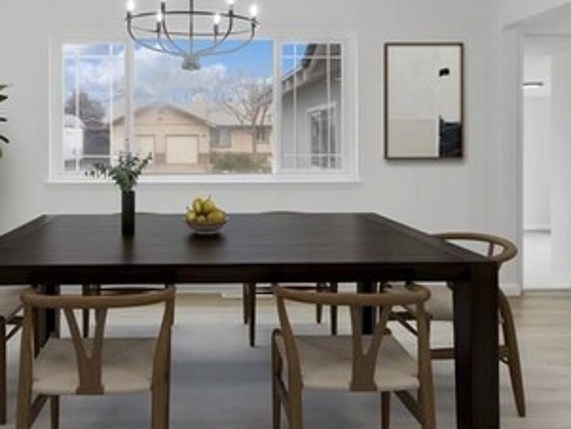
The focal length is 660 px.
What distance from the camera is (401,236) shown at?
3.28 meters

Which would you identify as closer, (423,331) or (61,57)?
(423,331)

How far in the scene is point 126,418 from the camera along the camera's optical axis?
303 centimetres

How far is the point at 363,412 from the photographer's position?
10.6ft

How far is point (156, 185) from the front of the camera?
17.8 feet

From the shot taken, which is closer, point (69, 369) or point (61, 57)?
point (69, 369)

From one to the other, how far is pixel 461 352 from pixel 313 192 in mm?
3054

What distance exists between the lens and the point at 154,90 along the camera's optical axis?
5.50 metres

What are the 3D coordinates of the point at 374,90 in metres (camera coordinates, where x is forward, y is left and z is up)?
(5.60, -0.73, 1.05)

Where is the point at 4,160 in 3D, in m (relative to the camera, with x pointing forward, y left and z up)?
(5.20, 2.32, 0.44)

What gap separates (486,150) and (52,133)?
3.64 metres

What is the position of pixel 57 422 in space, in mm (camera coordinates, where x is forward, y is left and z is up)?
(2659, 922, -834)

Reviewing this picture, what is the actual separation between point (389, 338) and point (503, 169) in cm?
325

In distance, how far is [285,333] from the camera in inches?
91.2

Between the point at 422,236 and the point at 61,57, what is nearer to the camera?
the point at 422,236

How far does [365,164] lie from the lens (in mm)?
5652

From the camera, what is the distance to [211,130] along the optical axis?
18.4 ft

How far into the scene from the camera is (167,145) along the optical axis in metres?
5.57

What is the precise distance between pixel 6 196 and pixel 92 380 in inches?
139

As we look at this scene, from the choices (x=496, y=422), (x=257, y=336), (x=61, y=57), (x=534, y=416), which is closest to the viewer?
(x=496, y=422)

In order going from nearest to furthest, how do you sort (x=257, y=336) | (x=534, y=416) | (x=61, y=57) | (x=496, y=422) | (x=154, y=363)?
(x=154, y=363) → (x=496, y=422) → (x=534, y=416) → (x=257, y=336) → (x=61, y=57)

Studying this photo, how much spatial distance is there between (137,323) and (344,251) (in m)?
2.35

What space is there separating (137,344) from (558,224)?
5193mm
